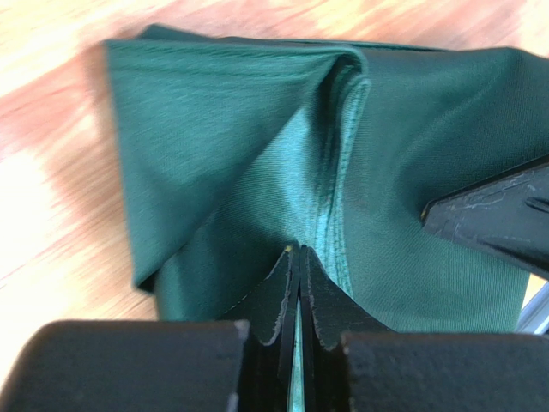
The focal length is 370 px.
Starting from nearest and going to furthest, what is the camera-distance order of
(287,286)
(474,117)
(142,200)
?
(287,286) < (142,200) < (474,117)

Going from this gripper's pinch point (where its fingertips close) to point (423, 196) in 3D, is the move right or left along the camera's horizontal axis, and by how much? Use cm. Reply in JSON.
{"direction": "right", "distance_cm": 5.1}

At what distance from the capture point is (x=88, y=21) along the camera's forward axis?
0.349ft

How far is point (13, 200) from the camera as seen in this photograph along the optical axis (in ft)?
0.362

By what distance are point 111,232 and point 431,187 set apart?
120 millimetres

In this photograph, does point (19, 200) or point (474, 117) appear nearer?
point (19, 200)

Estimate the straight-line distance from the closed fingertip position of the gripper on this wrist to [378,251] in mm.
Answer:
34

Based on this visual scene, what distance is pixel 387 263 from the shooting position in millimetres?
152

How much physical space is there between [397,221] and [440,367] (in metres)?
0.127

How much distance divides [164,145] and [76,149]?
0.025m

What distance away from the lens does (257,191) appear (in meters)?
0.132

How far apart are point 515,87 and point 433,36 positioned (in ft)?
0.139

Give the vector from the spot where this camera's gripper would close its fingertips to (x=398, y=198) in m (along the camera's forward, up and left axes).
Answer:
(0.001, 0.023, -0.041)

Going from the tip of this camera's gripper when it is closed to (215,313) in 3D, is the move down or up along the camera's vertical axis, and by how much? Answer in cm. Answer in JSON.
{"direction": "down", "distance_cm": 1.9}

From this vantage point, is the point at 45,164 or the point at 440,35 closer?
the point at 45,164

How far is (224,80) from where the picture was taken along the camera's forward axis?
0.398 ft

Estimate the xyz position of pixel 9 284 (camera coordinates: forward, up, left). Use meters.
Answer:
(0.116, -0.024, 0.079)

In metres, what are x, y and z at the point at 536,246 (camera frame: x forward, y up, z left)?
(0.123, -0.014, -0.092)

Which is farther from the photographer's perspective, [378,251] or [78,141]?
[378,251]

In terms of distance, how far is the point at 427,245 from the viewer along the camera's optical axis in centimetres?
15.0

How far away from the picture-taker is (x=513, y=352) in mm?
30

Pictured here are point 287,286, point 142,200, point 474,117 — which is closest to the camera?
point 287,286

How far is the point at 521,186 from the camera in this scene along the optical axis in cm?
11.8

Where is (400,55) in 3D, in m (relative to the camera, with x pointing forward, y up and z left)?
(0.143, 0.059, -0.050)

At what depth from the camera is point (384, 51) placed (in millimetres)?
143

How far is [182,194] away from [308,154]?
0.046 m

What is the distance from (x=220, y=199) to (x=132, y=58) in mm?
51
